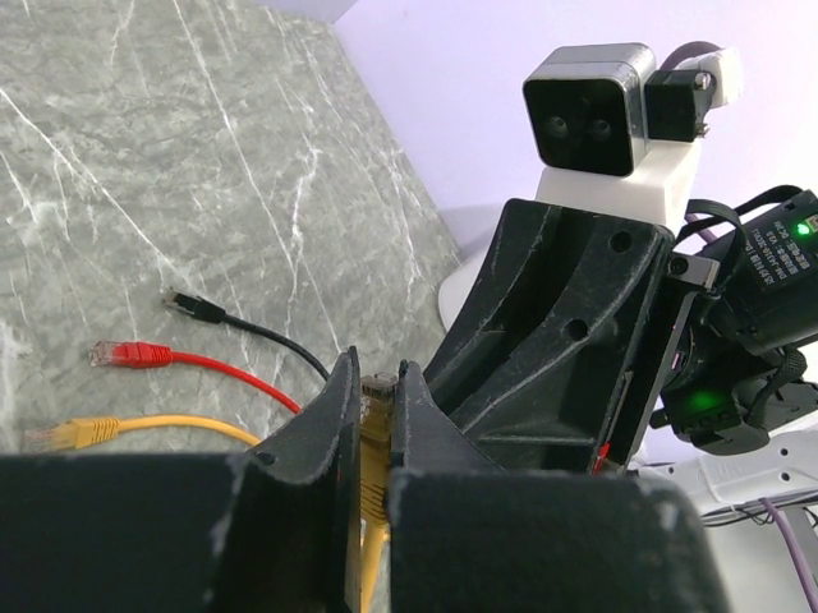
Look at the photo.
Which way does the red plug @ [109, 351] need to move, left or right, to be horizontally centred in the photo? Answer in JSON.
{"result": "right"}

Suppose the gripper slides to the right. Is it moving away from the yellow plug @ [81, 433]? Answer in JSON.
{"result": true}

